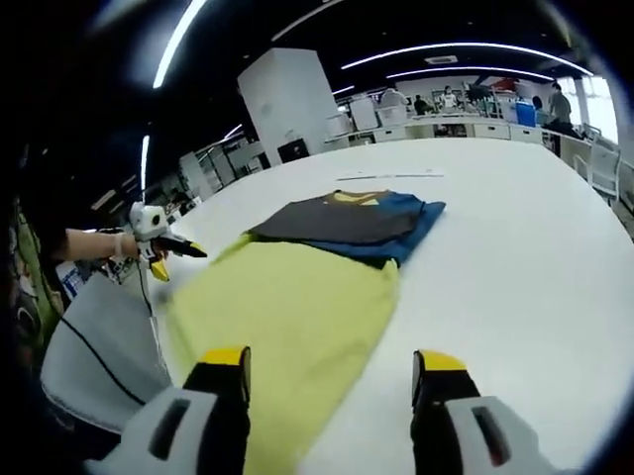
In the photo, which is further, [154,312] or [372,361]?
[154,312]

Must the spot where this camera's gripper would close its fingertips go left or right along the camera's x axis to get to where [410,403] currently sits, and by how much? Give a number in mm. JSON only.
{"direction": "right", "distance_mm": 41}

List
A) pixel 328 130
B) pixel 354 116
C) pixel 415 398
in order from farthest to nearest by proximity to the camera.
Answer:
pixel 328 130 > pixel 354 116 > pixel 415 398

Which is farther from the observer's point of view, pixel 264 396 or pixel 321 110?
pixel 321 110

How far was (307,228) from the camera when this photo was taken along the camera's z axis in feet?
1.126

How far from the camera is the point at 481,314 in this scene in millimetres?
132

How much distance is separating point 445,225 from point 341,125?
2551 mm

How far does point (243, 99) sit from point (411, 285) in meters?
3.983

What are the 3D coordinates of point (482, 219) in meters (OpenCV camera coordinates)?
(0.210, -0.047, 0.227)

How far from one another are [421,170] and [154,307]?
68.7cm

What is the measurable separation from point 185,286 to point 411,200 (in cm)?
44.4

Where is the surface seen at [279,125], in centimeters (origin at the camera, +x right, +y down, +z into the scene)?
(-72.9, -188.9, 259.2)

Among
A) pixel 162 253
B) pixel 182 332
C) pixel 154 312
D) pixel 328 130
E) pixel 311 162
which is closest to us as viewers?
pixel 182 332

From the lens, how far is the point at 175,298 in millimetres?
312

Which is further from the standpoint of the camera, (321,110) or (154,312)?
(321,110)

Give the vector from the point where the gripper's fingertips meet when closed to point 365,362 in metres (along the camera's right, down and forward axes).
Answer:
(0.015, 0.026, 0.012)

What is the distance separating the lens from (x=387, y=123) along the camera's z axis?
195.4 cm

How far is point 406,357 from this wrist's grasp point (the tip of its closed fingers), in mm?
50

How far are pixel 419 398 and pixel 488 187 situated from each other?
385 mm

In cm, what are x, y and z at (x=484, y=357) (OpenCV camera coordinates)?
(11.0, 7.4, 10.4)

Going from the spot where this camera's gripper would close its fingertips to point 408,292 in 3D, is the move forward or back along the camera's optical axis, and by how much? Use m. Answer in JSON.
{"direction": "forward", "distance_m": 0.053}

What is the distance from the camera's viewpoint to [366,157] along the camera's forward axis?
728mm

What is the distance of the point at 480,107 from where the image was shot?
3.138m

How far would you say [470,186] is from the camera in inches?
12.34

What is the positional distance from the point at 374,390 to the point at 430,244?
0.564ft

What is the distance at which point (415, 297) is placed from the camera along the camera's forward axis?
0.174 meters

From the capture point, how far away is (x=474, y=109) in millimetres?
3314
